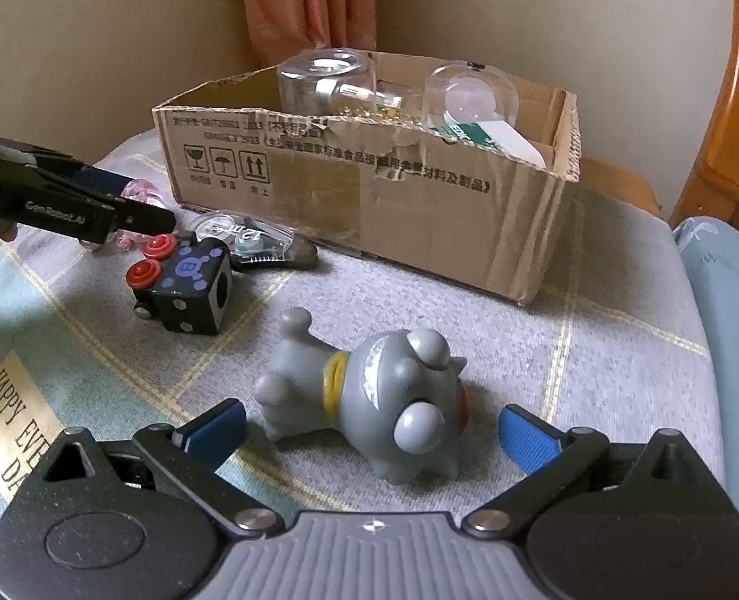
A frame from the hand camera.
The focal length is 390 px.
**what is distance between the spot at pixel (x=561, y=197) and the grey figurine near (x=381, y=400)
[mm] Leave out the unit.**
111

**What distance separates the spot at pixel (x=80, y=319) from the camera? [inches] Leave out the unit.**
7.2

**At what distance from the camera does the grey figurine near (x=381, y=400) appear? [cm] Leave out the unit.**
10.8

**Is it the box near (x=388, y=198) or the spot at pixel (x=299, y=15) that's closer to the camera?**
box near (x=388, y=198)

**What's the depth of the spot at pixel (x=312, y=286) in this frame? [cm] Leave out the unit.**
20.5

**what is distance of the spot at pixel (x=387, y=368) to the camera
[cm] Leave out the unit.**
11.2

